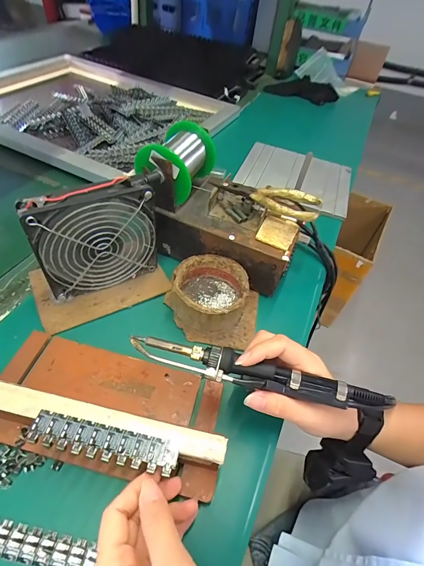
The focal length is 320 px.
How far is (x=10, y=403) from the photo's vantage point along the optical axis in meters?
0.244

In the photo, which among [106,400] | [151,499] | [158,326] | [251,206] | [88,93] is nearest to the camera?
[151,499]

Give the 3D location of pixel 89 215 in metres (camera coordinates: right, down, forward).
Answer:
(-0.113, -0.062, 0.294)

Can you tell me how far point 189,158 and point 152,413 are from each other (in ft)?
0.957

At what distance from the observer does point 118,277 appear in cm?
36.9

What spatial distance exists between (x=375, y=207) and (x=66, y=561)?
1.437m

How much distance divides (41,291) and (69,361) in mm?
103

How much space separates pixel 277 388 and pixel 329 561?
13.3 cm

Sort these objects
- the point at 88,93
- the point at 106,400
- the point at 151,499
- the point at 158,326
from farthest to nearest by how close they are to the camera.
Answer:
the point at 88,93
the point at 158,326
the point at 106,400
the point at 151,499

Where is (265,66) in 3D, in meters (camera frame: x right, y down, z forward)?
(0.187, -0.755, 1.107)

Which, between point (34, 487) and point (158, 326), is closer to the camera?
point (34, 487)

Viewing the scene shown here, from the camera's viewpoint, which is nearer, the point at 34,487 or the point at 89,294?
the point at 34,487

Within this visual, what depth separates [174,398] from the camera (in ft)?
0.967

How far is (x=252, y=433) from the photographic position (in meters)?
0.300

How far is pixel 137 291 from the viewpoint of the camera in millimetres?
374

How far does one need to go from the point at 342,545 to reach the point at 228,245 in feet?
0.935

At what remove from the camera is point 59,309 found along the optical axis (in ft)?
1.138

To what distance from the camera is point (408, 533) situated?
0.696 feet

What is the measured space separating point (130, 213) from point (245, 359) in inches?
7.03

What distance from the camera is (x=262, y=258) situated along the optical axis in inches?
13.93

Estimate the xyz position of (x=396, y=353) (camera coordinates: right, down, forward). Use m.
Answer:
(0.799, 0.305, 1.375)

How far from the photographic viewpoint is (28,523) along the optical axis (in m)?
0.229

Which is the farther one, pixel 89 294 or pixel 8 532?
pixel 89 294
